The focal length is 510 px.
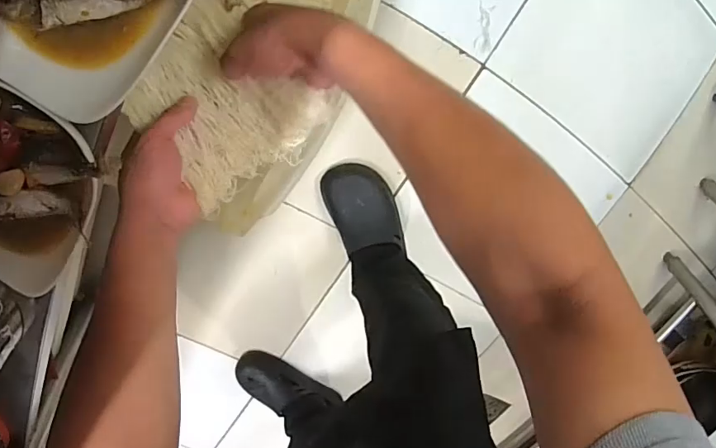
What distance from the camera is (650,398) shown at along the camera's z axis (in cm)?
19.4

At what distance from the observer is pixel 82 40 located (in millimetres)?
268

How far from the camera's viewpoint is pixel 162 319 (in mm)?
355

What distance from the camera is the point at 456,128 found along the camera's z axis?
0.29 meters

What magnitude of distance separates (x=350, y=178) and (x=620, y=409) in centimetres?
69.4

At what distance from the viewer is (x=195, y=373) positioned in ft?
3.76

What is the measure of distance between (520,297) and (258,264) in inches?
29.93

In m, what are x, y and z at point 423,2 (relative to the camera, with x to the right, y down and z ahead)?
(0.115, -0.360, 0.768)

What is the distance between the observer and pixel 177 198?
42.0cm

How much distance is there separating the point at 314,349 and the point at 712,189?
98.6 cm

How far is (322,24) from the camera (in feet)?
1.12

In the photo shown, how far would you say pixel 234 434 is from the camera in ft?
3.95

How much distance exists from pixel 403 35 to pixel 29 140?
0.64 meters

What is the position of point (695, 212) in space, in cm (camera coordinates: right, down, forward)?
(79.8, -5.9, 100.6)

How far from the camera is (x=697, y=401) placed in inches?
39.55

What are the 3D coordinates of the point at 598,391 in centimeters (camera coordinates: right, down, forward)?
(10.9, 6.9, 19.8)
